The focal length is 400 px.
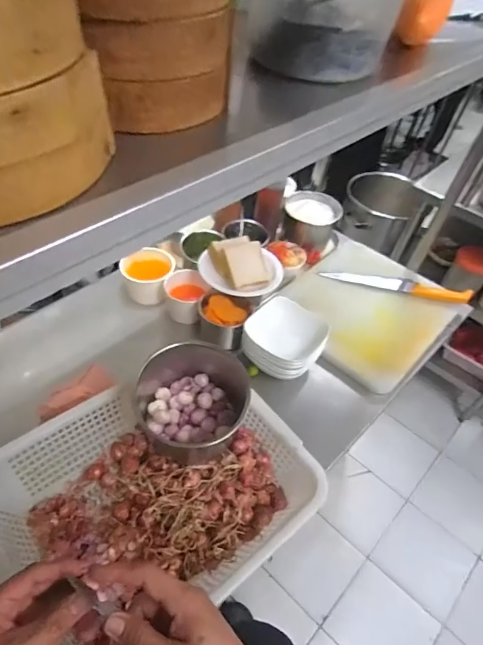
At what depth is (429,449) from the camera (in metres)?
1.683

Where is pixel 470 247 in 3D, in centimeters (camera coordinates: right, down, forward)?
(81.5, -25.6, 151.2)

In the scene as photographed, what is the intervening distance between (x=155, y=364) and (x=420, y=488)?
4.721ft

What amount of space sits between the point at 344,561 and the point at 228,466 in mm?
1083

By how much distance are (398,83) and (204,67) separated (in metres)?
0.222

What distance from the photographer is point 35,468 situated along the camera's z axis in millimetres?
586

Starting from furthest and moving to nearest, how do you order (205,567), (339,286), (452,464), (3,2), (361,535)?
1. (452,464)
2. (361,535)
3. (339,286)
4. (205,567)
5. (3,2)

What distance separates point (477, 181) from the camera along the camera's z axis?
4.268 feet

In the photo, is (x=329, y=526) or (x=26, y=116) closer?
(x=26, y=116)

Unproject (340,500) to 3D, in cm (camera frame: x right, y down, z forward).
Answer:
(38.7, 70.9, 151.7)

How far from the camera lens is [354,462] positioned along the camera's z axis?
1.551m

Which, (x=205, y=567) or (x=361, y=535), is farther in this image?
(x=361, y=535)

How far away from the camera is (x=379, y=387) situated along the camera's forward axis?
871 mm

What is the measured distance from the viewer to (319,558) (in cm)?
143.0

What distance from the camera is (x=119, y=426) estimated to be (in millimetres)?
677

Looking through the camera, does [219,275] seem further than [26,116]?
Yes

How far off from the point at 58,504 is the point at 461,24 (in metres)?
0.912

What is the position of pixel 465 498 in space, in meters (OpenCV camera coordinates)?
(0.909, 0.727, 1.600)

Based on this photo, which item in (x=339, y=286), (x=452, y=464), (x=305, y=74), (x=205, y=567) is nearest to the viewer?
(x=305, y=74)

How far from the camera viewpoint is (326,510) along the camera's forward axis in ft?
4.954

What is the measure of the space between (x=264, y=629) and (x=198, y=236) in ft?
2.678

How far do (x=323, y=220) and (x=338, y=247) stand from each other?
0.320ft

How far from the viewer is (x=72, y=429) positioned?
61.5 centimetres
